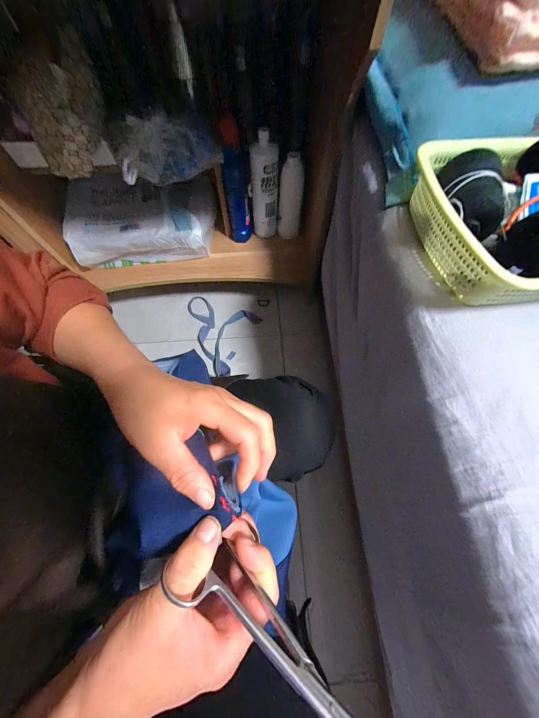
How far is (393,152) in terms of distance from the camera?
339mm

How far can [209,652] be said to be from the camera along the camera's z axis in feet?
0.434

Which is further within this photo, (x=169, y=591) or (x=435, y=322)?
(x=435, y=322)

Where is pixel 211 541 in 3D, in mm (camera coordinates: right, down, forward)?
(-36, 114, 150)

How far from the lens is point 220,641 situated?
0.446 feet

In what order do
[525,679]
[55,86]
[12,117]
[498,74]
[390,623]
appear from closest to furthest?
[525,679]
[498,74]
[390,623]
[55,86]
[12,117]

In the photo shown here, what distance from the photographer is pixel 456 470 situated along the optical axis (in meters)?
0.220

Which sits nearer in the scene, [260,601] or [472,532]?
[260,601]

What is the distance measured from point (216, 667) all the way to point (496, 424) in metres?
0.273

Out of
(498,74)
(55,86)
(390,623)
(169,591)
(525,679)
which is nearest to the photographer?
(169,591)

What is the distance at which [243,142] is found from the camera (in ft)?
1.777

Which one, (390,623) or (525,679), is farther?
(390,623)

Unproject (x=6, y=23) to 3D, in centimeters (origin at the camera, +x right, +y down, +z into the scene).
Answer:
(-39.4, -50.3, 36.0)

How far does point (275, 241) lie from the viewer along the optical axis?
776 millimetres

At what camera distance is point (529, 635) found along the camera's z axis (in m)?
0.170

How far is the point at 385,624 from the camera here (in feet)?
1.149

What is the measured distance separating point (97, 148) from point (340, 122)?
530 millimetres

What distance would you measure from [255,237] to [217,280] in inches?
7.71

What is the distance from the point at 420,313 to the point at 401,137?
26.1 centimetres

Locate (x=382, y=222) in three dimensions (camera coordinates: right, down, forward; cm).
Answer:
(16.2, -19.6, 34.4)

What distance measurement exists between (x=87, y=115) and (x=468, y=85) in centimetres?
63.5

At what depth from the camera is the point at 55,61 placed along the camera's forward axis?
384 millimetres

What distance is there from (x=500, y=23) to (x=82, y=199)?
0.911m
